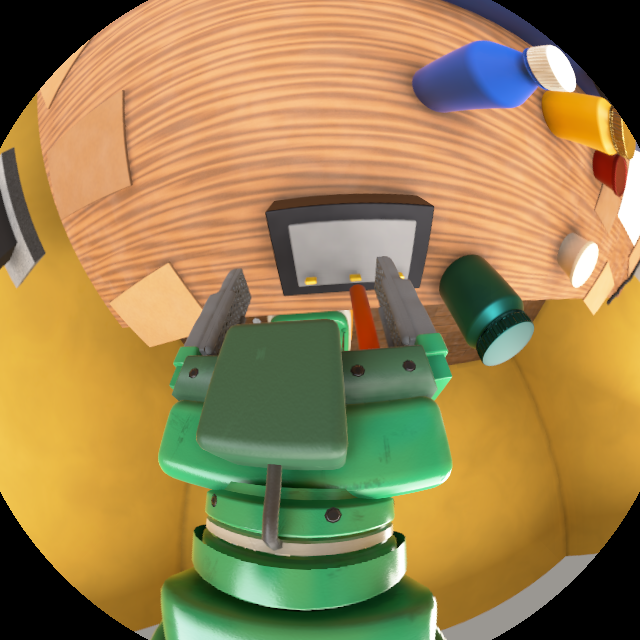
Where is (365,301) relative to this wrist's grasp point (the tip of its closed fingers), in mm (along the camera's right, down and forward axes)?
(47, 15, 32)

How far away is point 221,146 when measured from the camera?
0.16 m

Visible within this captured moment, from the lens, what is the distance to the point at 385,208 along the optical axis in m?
0.17

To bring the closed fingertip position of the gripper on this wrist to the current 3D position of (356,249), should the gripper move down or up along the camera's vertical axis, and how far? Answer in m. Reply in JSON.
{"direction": "up", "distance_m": 0.036}

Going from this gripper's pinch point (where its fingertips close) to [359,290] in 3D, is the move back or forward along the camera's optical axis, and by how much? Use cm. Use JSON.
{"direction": "forward", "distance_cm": 4.2}

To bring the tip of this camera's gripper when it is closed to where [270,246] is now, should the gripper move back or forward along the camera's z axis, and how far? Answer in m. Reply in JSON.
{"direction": "forward", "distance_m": 0.095}

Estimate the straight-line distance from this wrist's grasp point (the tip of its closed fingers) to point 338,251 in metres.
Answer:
0.06

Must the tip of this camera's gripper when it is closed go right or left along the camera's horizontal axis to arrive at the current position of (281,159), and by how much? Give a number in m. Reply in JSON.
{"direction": "left", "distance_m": 0.031}

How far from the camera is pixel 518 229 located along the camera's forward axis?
0.21 metres

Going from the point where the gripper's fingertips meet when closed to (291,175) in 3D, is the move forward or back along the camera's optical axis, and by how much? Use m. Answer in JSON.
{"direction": "forward", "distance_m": 0.036}

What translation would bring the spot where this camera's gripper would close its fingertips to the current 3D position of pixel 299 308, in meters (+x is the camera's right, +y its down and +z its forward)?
(-0.023, 0.014, 0.166)

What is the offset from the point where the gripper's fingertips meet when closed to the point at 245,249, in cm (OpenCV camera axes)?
(-8.5, -5.7, 9.6)

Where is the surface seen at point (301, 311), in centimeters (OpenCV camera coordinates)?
(-2.8, -1.3, 32.5)

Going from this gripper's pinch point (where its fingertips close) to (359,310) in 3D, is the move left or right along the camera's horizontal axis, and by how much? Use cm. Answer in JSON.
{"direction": "right", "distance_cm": 4.0}

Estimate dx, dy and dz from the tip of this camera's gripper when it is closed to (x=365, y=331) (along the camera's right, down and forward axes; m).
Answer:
(0.042, 0.039, 0.007)

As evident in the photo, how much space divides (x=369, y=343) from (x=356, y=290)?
6.3 centimetres

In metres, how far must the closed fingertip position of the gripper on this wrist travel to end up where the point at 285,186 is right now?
0.12

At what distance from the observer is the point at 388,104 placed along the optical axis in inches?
5.21
